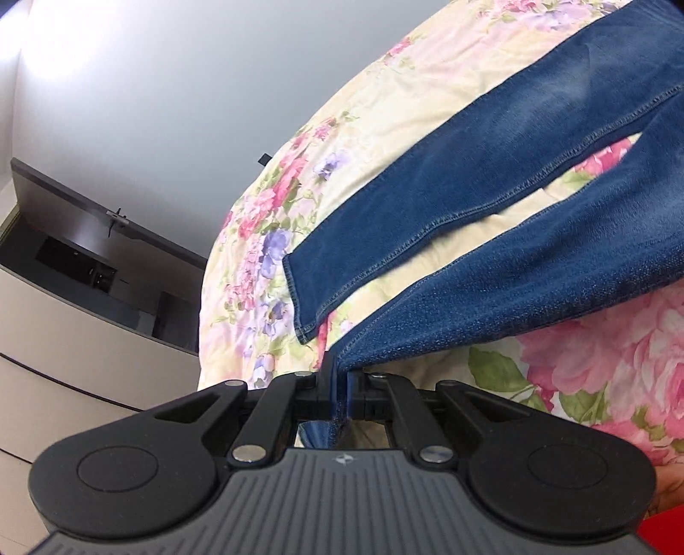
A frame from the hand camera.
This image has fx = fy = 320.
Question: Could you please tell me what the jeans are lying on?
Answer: A floral bedspread

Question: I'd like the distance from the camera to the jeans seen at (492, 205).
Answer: 298 mm

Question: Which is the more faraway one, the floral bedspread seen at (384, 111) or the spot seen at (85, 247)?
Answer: The spot seen at (85, 247)

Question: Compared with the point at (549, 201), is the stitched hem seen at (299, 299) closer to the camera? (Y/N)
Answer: N

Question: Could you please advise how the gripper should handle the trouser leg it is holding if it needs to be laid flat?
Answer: Keep a firm hold on the fabric, pull it gently until it is smooth, then lower it and let go.

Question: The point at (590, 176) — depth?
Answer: 229 mm

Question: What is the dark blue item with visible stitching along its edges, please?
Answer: A pair of jeans

